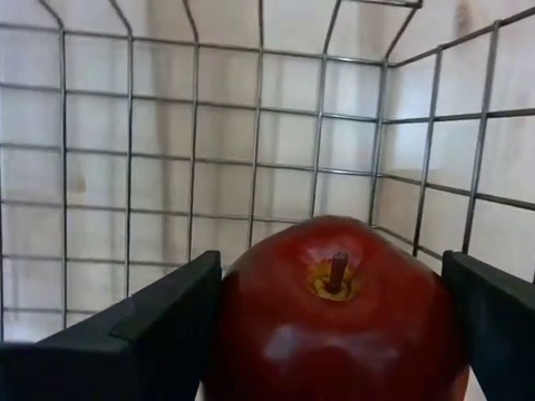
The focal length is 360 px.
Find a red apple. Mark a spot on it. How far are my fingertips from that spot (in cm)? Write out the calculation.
Where the fingertips would meet: pixel (334, 266), depth ≈ 11.0 cm
Red apple: pixel (338, 328), depth ≈ 8.0 cm
Ahead = object depth - fingertip depth = 8.0 - 11.0 = -3.0 cm
Right of the fingertips ≈ -0.2 cm
Down from the fingertips ≈ 0.9 cm
Total distance = √(ahead² + right² + down²) = √((-3.0)² + (-0.2)² + 0.9²) = 3.1 cm
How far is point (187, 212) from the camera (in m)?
0.175
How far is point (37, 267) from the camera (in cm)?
17.9
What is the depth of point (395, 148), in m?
0.172
